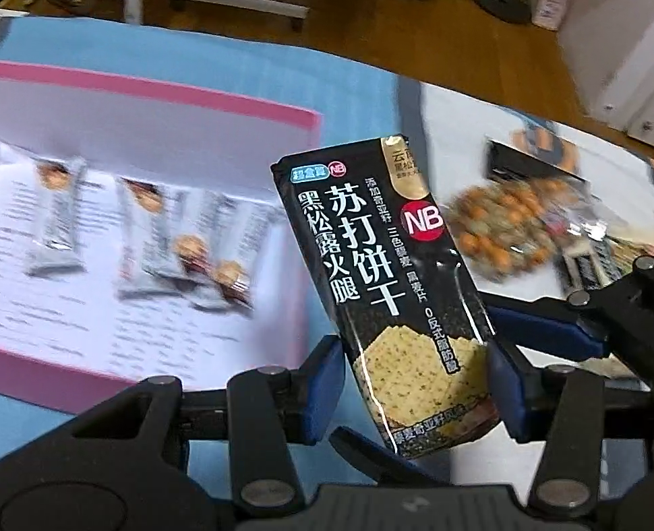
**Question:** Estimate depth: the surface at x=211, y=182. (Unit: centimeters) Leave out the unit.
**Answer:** 40.2

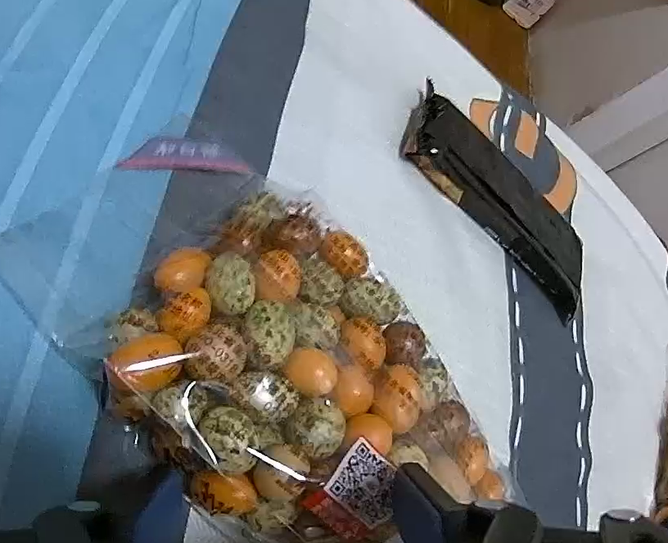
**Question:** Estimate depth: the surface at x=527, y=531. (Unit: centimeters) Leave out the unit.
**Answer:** 8.7

